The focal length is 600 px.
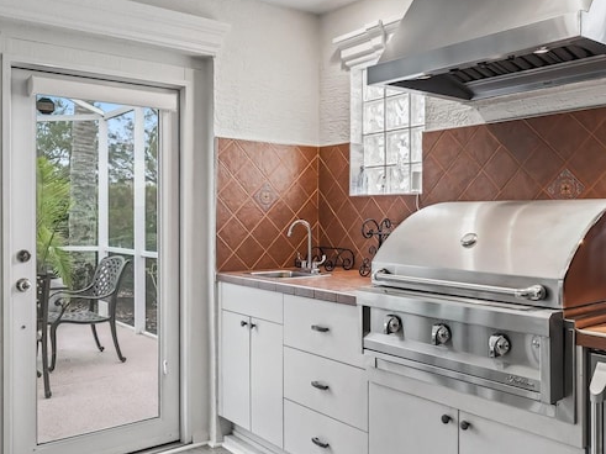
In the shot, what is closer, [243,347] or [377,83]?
[377,83]

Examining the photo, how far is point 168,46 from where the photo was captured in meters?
3.04

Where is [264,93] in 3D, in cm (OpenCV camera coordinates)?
(-21, -76, 341)

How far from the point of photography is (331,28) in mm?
3528

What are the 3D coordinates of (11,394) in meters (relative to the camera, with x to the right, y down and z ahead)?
(-1.29, 0.74, 2.75)

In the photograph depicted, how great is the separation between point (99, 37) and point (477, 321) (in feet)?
7.26

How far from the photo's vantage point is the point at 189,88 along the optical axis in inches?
126

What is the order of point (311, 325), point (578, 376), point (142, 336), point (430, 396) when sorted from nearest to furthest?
1. point (578, 376)
2. point (430, 396)
3. point (311, 325)
4. point (142, 336)

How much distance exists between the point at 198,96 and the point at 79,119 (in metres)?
0.62

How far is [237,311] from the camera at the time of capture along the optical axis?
3.10 meters

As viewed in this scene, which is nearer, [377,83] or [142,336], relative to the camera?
[377,83]

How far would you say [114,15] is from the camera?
9.38 feet

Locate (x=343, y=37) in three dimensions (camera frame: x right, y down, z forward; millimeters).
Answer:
(228, -1057, 3319)

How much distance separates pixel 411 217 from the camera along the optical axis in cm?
241

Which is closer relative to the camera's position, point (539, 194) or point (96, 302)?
point (539, 194)

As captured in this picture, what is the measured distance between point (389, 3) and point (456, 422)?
2.17m

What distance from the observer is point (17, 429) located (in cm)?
279

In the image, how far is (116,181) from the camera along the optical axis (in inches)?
121

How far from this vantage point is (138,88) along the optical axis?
3.09m

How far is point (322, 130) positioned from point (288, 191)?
1.48ft

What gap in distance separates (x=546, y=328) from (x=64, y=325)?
2.23 m

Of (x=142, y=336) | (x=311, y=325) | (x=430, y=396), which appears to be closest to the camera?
(x=430, y=396)

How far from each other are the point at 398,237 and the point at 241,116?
1390 millimetres
